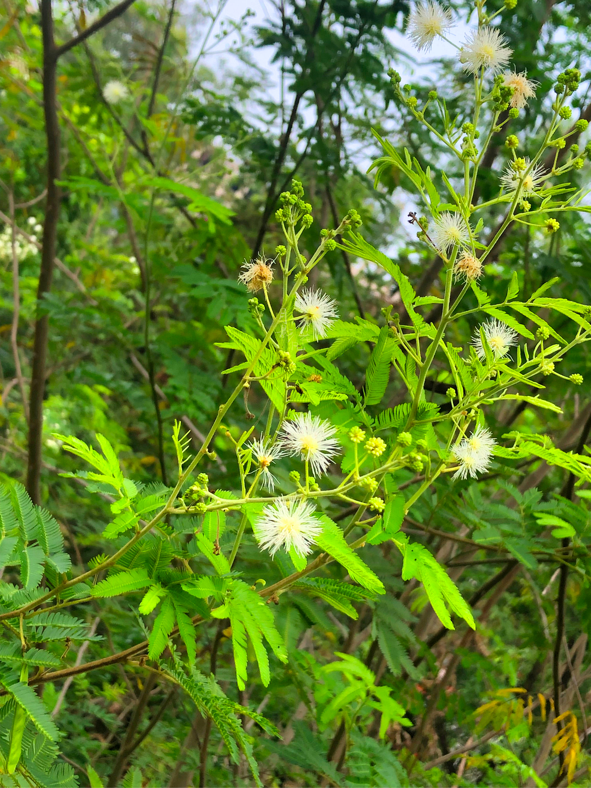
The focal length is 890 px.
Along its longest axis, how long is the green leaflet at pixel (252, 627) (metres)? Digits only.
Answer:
0.034
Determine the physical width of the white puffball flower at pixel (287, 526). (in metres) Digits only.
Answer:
0.020
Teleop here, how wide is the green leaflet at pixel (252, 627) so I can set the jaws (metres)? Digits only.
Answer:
0.014
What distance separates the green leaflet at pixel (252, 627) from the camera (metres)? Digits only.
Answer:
0.270
